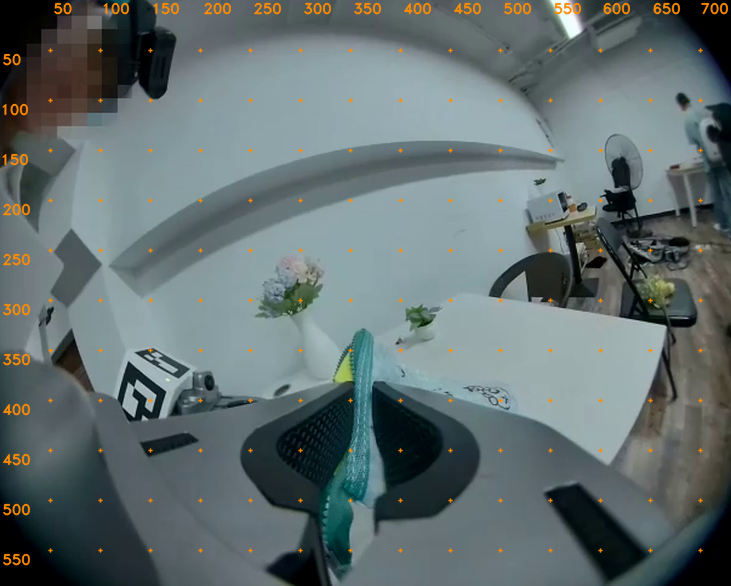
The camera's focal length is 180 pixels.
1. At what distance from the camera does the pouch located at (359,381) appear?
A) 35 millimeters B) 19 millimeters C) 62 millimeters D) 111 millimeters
D
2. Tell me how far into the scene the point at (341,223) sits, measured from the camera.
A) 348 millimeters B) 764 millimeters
B
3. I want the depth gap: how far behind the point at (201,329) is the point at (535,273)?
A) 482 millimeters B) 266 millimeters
B
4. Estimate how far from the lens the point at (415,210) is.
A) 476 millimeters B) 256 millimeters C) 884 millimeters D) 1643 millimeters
C
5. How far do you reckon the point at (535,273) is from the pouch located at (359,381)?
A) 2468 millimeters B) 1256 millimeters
B
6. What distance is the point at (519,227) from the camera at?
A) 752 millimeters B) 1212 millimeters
B
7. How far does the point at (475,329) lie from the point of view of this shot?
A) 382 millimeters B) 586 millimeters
A
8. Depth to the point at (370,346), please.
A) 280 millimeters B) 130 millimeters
B
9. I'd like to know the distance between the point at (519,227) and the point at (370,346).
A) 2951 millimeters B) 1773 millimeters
B
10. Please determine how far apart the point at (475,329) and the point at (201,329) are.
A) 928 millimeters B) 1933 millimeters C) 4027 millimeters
A
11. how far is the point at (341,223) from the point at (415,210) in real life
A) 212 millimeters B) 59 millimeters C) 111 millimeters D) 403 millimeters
D
